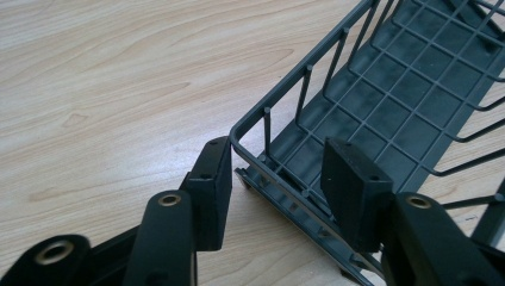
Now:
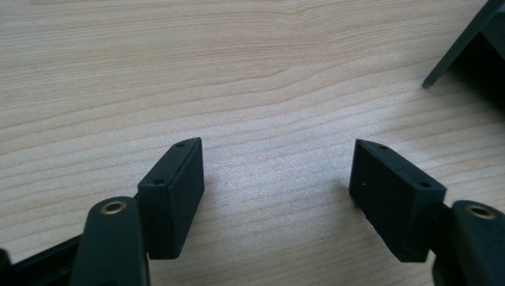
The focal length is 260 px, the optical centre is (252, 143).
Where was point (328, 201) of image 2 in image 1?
out of view
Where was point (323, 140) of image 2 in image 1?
out of view
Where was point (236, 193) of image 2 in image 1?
out of view
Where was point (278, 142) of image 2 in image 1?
out of view
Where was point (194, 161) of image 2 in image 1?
on the gripper
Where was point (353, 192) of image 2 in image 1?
on the gripper
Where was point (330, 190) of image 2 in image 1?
out of view
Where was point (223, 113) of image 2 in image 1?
out of view
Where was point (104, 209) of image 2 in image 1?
on the gripper
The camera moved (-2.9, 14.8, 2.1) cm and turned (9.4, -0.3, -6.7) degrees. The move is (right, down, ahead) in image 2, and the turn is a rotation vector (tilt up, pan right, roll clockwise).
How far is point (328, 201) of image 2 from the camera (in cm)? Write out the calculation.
Match in image 1: out of view, so can't triangulate
Depth ~ 10.7 cm
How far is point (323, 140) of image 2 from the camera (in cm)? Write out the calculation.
Match in image 1: out of view, so can't triangulate
Depth ~ 12.1 cm
